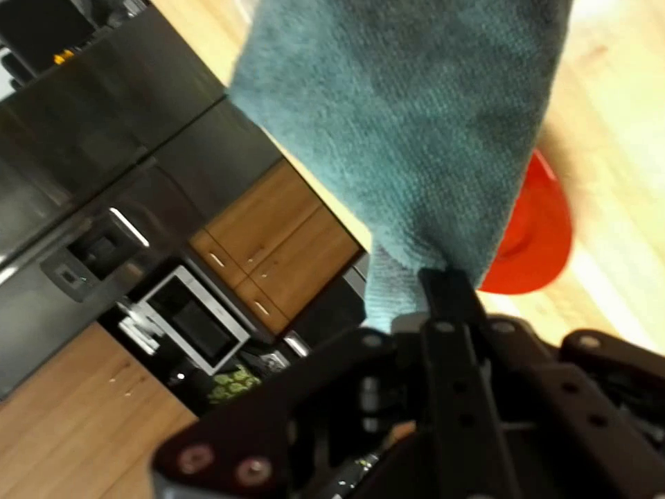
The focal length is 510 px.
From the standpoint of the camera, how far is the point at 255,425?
3.60 inches

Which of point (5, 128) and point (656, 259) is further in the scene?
point (5, 128)

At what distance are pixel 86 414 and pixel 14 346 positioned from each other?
590 mm

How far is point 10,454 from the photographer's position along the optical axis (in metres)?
2.44

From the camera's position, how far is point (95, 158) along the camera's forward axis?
2.42 meters

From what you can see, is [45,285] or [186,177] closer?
[45,285]

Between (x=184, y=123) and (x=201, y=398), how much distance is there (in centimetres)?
156.2

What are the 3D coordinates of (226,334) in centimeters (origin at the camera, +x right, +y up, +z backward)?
(-57.1, -46.1, -278.5)

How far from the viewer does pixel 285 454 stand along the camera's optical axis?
3.40 inches

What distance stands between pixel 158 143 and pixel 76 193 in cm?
45.1

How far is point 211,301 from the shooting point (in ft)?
8.90

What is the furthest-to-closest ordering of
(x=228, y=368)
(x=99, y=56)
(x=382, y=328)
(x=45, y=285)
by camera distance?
(x=228, y=368) > (x=99, y=56) > (x=45, y=285) > (x=382, y=328)

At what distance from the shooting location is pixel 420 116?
15.2 cm

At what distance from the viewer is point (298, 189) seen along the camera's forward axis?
9.412 feet

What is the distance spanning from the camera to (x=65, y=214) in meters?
2.32

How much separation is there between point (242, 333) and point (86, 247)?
0.88m

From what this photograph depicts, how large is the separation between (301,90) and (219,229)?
254.3 centimetres

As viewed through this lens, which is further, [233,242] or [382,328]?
[233,242]

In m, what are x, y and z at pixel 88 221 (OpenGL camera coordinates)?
(-1.102, 0.127, -2.349)

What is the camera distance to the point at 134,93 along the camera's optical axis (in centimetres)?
256.3

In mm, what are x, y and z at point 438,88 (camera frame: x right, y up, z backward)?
(32, 48, -151)

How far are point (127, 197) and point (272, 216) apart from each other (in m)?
0.73

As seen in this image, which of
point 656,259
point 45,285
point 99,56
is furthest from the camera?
point 99,56
